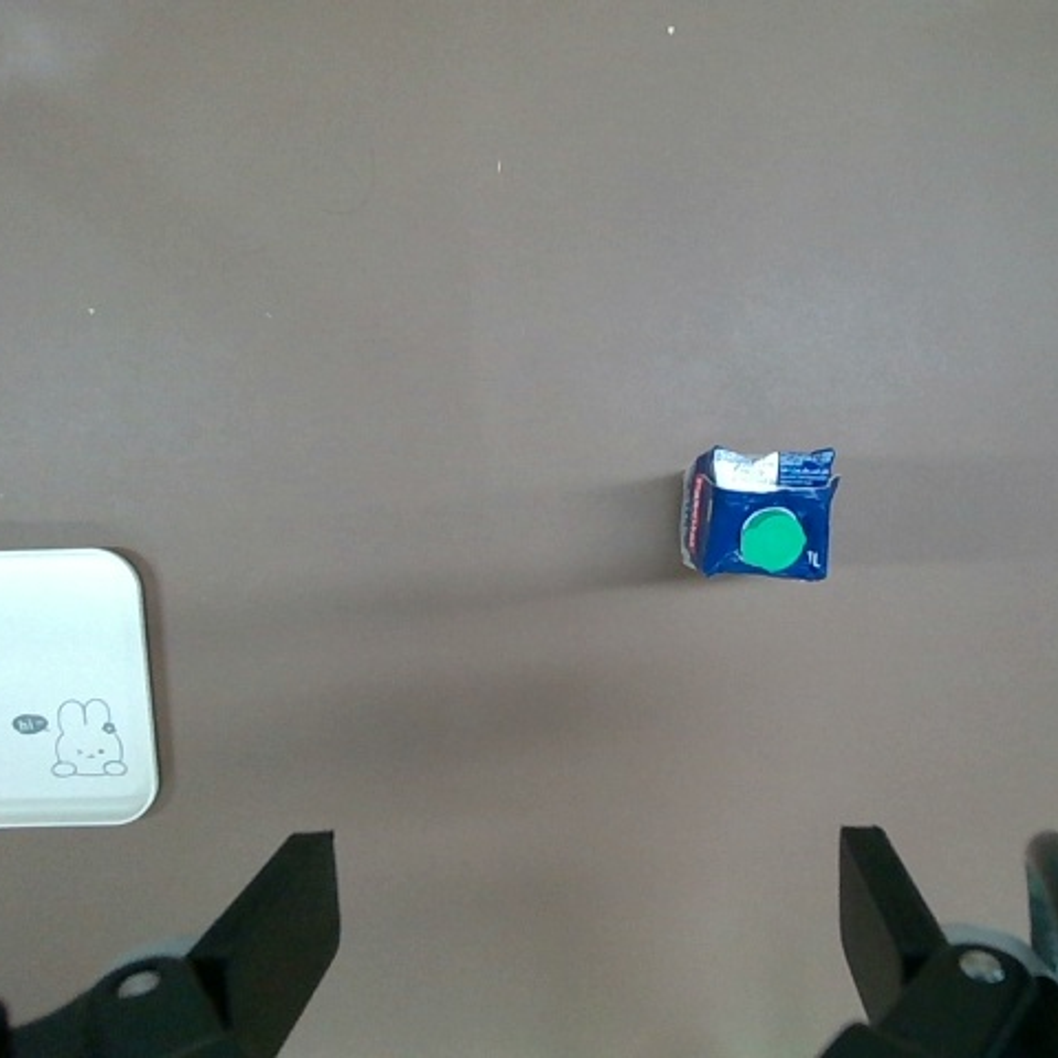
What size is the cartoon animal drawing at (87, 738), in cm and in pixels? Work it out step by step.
Actual size ~ 5.9 cm
Opposite edges: (86, 702), (89, 774)
Size in pixels = sqrt((89 - 86)**2 + (774 - 702)**2) = 72 px
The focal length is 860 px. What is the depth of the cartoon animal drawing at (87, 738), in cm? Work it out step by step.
Distance = focal length * actual size / size in pixels = 860 * 5.9 / 72 = 70.5 cm
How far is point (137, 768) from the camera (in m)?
0.67
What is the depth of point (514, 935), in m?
0.69
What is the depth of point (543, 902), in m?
0.68
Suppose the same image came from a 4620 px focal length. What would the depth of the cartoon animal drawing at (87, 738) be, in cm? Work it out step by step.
Distance = focal length * actual size / size in pixels = 4620 * 5.9 / 72 = 378.6 cm
